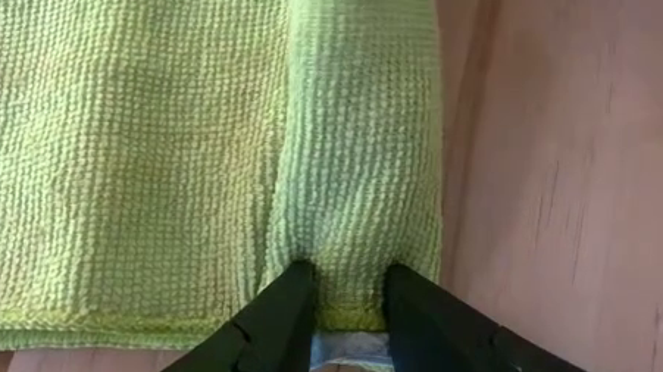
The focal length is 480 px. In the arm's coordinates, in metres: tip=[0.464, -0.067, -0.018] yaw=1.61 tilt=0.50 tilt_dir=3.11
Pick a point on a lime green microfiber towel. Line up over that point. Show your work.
Lime green microfiber towel: at (141, 122)
Where the gripper would land: (358, 289)
Error right in the picture ≈ -0.051 m
Error up in the picture ≈ 0.038 m
Picture right, in the arm's axes = (cos(yaw), sin(yaw)) = (cos(1.61), sin(1.61)) = (-0.039, 0.999)
Picture up, in the arm's axes = (-sin(yaw), cos(yaw)) = (-0.999, -0.039)
Move = error right * picture right + error up * picture up = -0.051 * (-0.039, 0.999) + 0.038 * (-0.999, -0.039) = (-0.036, -0.052) m
Target = tip + move = (0.464, -0.067) + (-0.036, -0.052) = (0.428, -0.119) m
Distance to move = sqrt((-0.036)^2 + (-0.052)^2) = 0.063 m
Lined up to begin with (within 0.02 m)? 0.063 >= 0.02, so no
